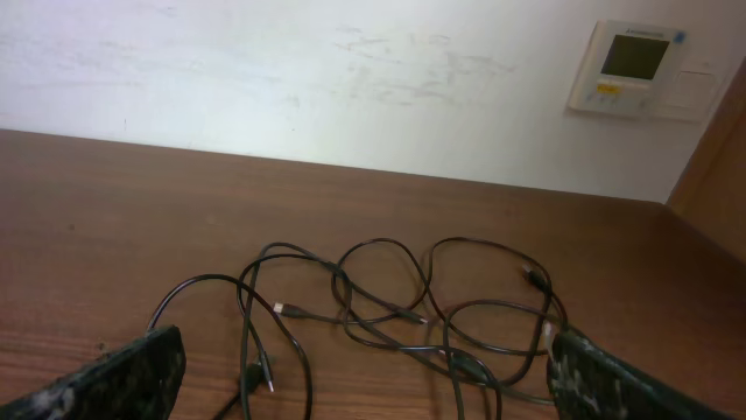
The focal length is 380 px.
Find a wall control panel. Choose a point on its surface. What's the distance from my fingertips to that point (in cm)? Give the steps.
Where the fingertips would meet: pixel (368, 348), depth ~ 9.5 cm
Wall control panel: pixel (639, 68), depth ~ 54.3 cm
Forward = object depth - fingertip depth = 54.3 - 9.5 = 44.8 cm
Right of the fingertips ~ 39.1 cm
Down from the fingertips ~ -23.9 cm
Total distance = sqrt(forward**2 + right**2 + down**2) = sqrt(44.8**2 + 39.1**2 + (-23.9)**2) = 64.1 cm
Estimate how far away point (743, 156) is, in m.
0.554
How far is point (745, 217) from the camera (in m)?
0.541
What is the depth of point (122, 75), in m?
0.559
